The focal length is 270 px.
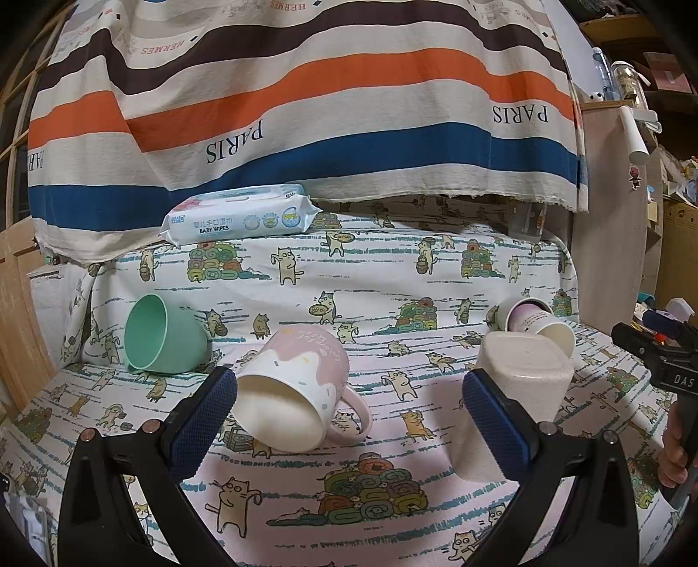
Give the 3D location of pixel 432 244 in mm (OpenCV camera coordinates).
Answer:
(126, -69, 381)

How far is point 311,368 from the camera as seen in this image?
0.189m

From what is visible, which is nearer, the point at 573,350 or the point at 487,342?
the point at 487,342

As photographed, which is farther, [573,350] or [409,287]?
[409,287]

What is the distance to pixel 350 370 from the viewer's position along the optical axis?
1.019ft

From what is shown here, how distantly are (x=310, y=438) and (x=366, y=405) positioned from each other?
0.071 metres

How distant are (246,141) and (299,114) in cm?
9.5

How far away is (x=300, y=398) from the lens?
0.662 feet

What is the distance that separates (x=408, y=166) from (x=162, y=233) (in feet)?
1.235

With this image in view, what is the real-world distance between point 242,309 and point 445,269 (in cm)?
30.1

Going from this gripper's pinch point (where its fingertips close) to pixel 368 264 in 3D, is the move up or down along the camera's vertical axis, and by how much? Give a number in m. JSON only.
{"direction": "up", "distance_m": 0.071}

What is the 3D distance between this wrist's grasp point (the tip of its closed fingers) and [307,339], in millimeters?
93

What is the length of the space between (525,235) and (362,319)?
35.9 centimetres

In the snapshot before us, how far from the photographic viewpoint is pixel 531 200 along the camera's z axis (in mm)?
376

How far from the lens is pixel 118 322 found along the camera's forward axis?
30.3 cm

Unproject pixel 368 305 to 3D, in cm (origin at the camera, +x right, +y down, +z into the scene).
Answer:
(3.0, 2.0, 39.2)

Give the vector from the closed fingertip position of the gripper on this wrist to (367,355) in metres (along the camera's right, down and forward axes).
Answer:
(0.027, 0.048, 0.212)

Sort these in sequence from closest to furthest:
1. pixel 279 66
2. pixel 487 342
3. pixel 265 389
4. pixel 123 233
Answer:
pixel 487 342
pixel 265 389
pixel 123 233
pixel 279 66

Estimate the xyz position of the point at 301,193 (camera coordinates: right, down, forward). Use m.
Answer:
(-0.064, -0.136, 0.355)

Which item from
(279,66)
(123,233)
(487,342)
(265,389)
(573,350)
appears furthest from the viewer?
(279,66)

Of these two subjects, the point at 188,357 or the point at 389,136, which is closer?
the point at 188,357

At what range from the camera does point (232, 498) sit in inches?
5.41

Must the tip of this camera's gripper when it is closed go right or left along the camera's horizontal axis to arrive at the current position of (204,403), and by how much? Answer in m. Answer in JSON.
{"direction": "left", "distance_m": 0.050}

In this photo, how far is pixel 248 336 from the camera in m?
0.368

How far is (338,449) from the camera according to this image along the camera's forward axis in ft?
0.647

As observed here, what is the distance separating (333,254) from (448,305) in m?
0.211

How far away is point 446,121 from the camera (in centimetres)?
31.3
